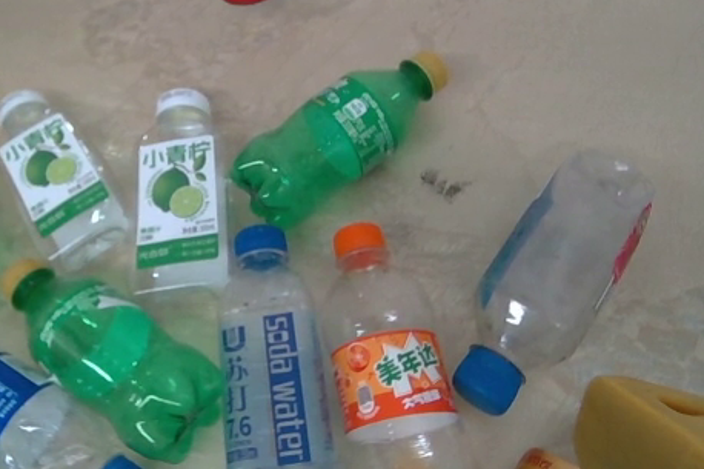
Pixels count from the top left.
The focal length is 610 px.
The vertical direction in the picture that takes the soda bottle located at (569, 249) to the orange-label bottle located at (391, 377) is down.
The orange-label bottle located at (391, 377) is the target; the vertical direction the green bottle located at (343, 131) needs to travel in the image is down.
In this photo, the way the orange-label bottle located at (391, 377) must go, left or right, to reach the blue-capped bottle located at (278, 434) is left.
